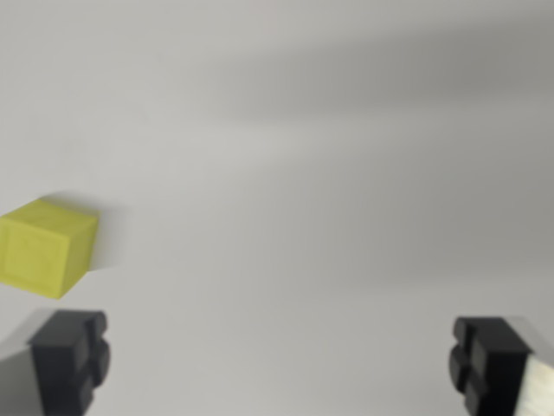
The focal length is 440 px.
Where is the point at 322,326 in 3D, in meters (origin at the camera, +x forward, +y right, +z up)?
(0.392, 0.035, -0.104)

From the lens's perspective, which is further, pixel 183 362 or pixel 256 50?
pixel 183 362

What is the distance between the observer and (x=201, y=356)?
40.3 cm

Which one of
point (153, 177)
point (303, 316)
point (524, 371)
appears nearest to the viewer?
point (524, 371)

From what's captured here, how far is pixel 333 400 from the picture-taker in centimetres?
40.8

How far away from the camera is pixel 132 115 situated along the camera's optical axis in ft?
1.16

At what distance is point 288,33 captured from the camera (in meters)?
0.33

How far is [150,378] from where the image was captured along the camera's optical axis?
0.41 meters

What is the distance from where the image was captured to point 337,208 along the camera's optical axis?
1.201ft

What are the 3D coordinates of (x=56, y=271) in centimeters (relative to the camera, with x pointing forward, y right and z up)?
(33.4, -17.2, -4.7)

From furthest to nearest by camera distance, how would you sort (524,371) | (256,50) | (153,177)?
(153,177) → (256,50) → (524,371)

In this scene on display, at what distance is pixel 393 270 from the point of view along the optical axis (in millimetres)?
377

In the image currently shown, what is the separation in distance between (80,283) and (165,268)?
0.08 metres

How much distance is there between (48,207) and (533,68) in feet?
1.31

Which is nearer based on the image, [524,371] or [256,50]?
[524,371]

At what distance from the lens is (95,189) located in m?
0.37

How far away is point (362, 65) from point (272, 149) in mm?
95

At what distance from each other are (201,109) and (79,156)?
0.358 feet

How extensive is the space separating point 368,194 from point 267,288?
119 millimetres

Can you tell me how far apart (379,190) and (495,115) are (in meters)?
0.10

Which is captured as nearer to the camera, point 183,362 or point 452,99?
point 452,99

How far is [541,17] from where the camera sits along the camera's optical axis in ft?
1.07

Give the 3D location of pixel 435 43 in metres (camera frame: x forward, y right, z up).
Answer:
(0.333, 0.115, 0.125)
